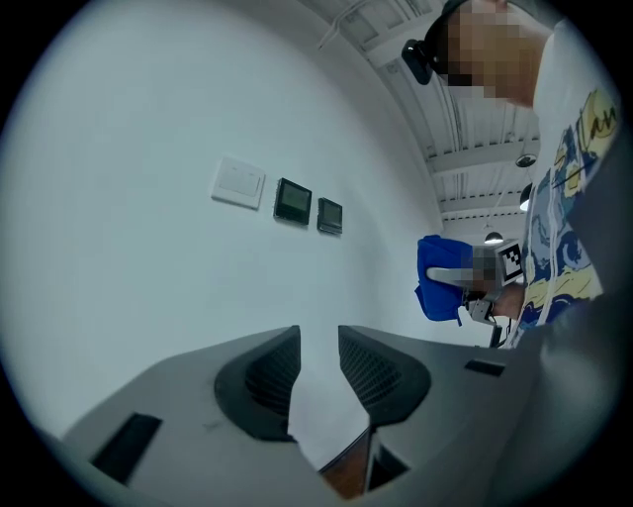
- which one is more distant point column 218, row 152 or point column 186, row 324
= point column 218, row 152
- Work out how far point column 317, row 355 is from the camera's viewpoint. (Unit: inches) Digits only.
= 13.7
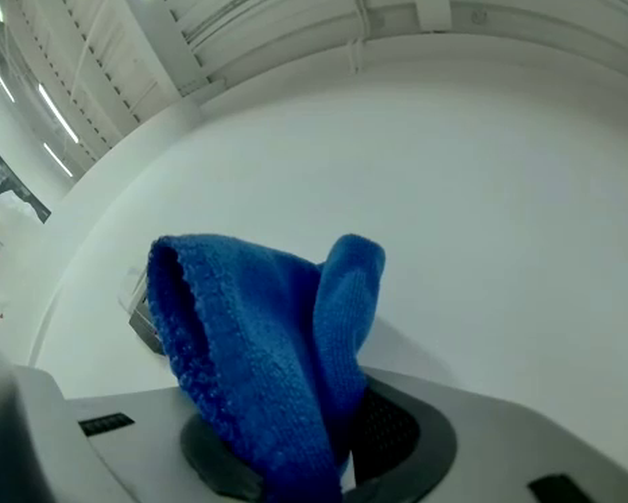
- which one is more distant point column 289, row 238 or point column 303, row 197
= point column 303, row 197
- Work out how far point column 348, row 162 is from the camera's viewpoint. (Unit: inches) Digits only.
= 9.1
